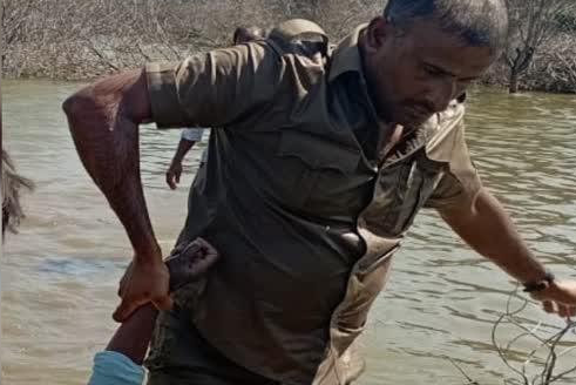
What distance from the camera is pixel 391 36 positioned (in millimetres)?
2935

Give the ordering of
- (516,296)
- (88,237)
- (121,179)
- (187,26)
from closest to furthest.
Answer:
(121,179), (516,296), (88,237), (187,26)

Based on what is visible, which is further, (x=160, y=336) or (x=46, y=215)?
(x=46, y=215)

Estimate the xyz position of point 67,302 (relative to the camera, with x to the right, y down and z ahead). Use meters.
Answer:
(-1.71, 0.85, 8.27)

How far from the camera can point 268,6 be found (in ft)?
100

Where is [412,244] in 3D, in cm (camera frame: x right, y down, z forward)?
(128, 54, 1077)

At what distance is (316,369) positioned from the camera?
3.18m

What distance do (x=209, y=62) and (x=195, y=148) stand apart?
1430 cm

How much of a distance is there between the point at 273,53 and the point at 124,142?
1.72 feet

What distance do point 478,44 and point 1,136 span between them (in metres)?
2.08

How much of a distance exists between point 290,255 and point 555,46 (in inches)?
1133

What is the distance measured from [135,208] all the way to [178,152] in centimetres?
625

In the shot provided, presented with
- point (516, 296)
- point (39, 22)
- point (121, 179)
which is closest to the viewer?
point (121, 179)

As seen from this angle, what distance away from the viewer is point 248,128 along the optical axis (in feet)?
9.76

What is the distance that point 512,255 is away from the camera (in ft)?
12.0

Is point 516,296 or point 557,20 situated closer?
point 516,296

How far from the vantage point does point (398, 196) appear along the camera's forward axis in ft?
10.4

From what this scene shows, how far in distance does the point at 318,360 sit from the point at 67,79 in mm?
21220

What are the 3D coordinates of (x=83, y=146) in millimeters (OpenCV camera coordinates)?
(-519, -117, 2725)

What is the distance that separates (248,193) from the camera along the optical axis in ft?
9.98

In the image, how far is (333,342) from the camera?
3.21 meters

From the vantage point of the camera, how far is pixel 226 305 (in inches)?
121

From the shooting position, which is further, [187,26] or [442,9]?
[187,26]
